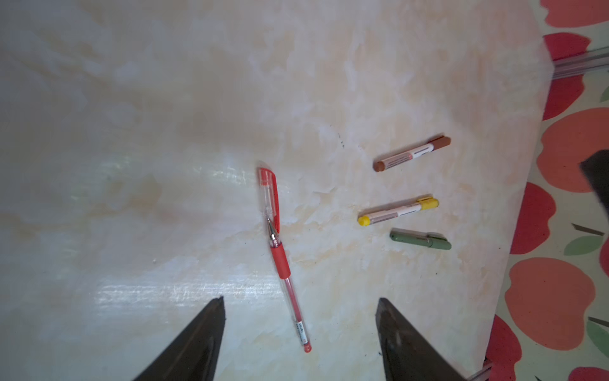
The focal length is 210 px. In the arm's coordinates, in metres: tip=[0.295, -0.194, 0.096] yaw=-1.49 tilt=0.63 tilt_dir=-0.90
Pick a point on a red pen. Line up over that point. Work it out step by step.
Red pen: at (267, 179)
Spot straight below the gripper: (241, 243)
Error right in the image ~ 0.023 m
Error up in the image ~ 0.045 m
Image right, in the arm's axes = (cos(yaw), sin(yaw)) = (cos(-1.49), sin(-1.49)) = (0.081, -0.997)
Image up, in the arm's axes = (-sin(yaw), cos(yaw)) = (0.997, 0.081)
Move = error right * image right + error up * image up = 0.023 * (0.081, -0.997) + 0.045 * (0.997, 0.081) = (0.047, -0.019) m
New position = tip + move = (0.295, -0.194) + (0.047, -0.019) = (0.342, -0.213) m
Distance to move = sqrt(0.047**2 + (-0.019)**2) = 0.051 m
Lined up to begin with (within 0.02 m)? 0.051 >= 0.02, so no
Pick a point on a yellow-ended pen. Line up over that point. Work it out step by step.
Yellow-ended pen: at (428, 203)
Spot straight below the gripper: (241, 243)
Error right in the image ~ 0.245 m
Error up in the image ~ 0.004 m
Image right, in the arm's axes = (cos(yaw), sin(yaw)) = (cos(-1.49), sin(-1.49)) = (0.081, -0.997)
Image up, in the arm's axes = (-sin(yaw), cos(yaw)) = (0.997, 0.081)
Move = error right * image right + error up * image up = 0.245 * (0.081, -0.997) + 0.004 * (0.997, 0.081) = (0.024, -0.244) m
New position = tip + move = (0.295, -0.194) + (0.024, -0.244) = (0.319, -0.438) m
Distance to move = sqrt(0.024**2 + (-0.244)**2) = 0.245 m
Lined up to begin with (within 0.02 m)? 0.245 >= 0.02, so no
